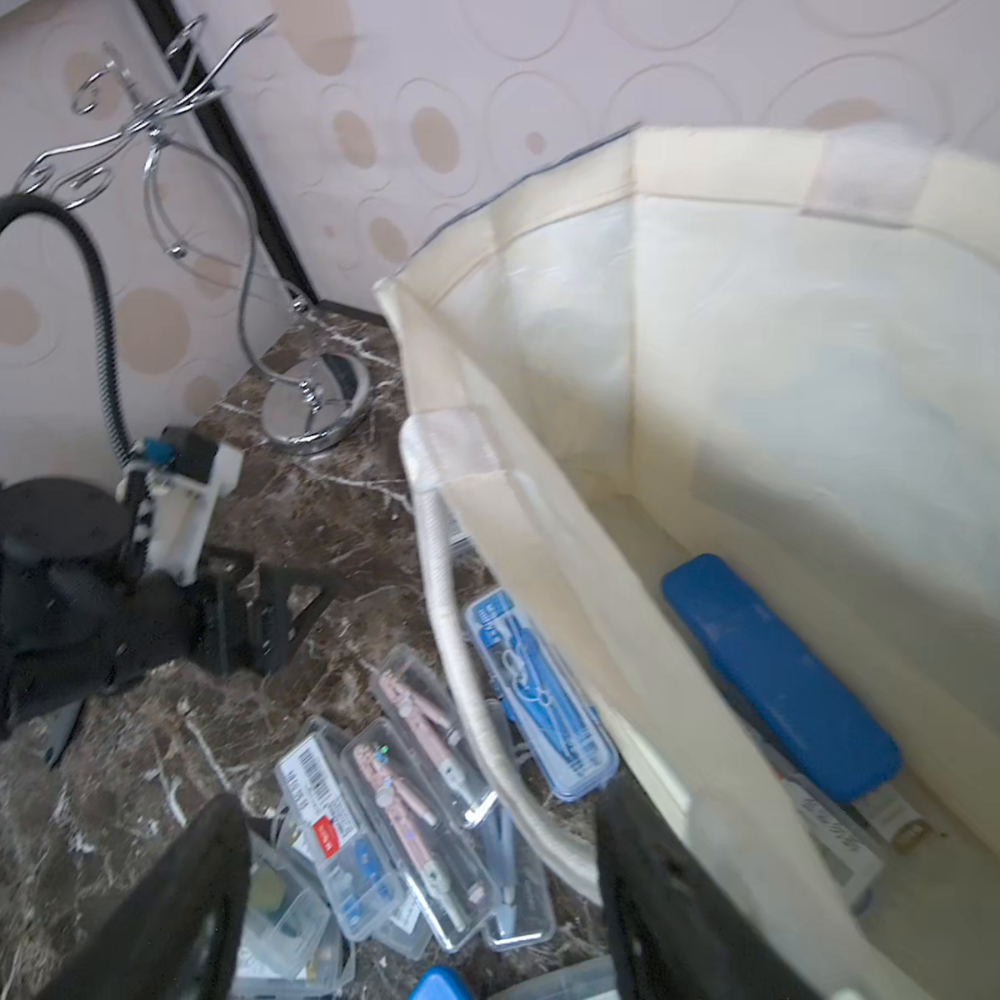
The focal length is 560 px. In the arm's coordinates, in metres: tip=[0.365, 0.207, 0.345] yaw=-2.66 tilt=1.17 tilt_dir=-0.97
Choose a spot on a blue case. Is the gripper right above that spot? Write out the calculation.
Blue case: at (818, 720)
Where the gripper would land: (570, 942)
Gap right in the picture ~ 0.164 m
Gap up in the picture ~ 0.096 m
Picture right, in the arm's axes = (cos(yaw), sin(yaw)) = (cos(-2.66), sin(-2.66)) = (-0.886, -0.463)
Picture up, in the arm's axes = (-sin(yaw), cos(yaw)) = (0.463, -0.886)
Move = gap right * picture right + gap up * picture up = 0.164 * (-0.886, -0.463) + 0.096 * (0.463, -0.886) = (-0.101, -0.161) m
New position = tip + move = (0.365, 0.207) + (-0.101, -0.161) = (0.264, 0.046) m
Length of the move = sqrt((-0.101)**2 + (-0.161)**2) = 0.190 m
Lined up (within 0.02 m)? 0.190 >= 0.02, so no
